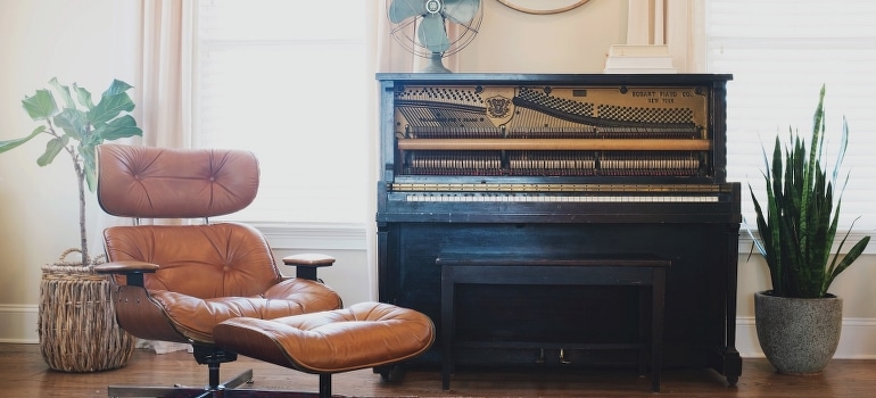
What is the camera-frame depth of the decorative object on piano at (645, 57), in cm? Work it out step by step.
Opposite edges: (603, 69), (676, 69)
Actual size across the line of sight ≈ 33.4 cm
Size in pixels = 676 − 603 = 73 px
Focal length ≈ 800 px
Depth = focal length × actual size ÷ size in pixels = 800 × 33.4 ÷ 73 = 366.0 cm
